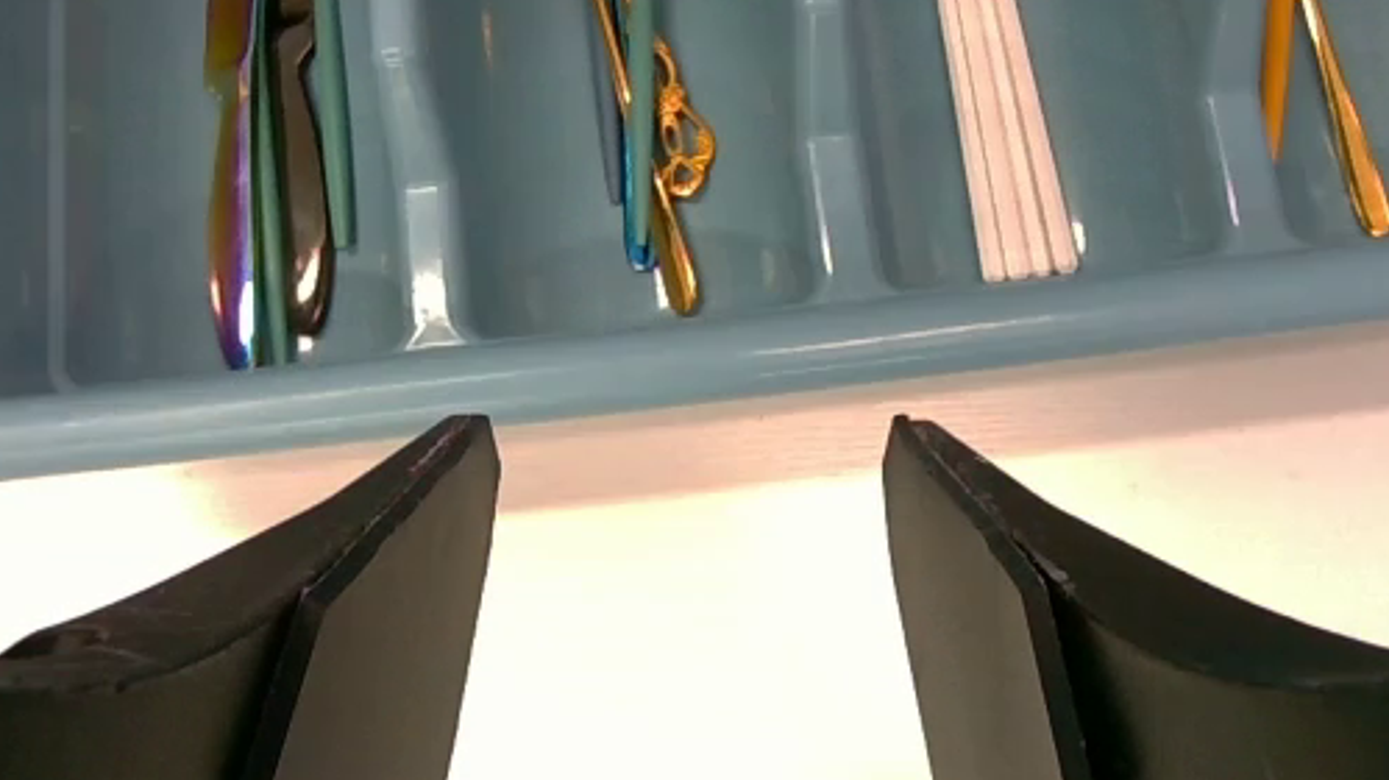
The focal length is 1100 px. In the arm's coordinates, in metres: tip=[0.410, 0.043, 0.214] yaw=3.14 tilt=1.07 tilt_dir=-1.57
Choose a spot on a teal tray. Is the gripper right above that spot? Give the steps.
Teal tray: at (638, 383)
Going straight down, the gripper lands at: (701, 492)
Offset right in the picture ≈ -0.014 m
Offset up in the picture ≈ 0.024 m
Picture right, in the arm's axes = (cos(yaw), sin(yaw)) = (cos(3.14), sin(3.14)) = (-1.000, 0.002)
Picture up, in the arm's axes = (-sin(yaw), cos(yaw)) = (-0.002, -1.000)
Move = offset right * picture right + offset up * picture up = -0.014 * (-1.000, 0.002) + 0.024 * (-0.002, -1.000) = (0.014, -0.024) m
Goal = tip + move = (0.410, 0.043) + (0.014, -0.024) = (0.424, 0.019) m
Distance to move = sqrt(0.014^2 + (-0.024)^2) = 0.028 m
Lined up (within 0.02 m)? 0.028 >= 0.02, so no
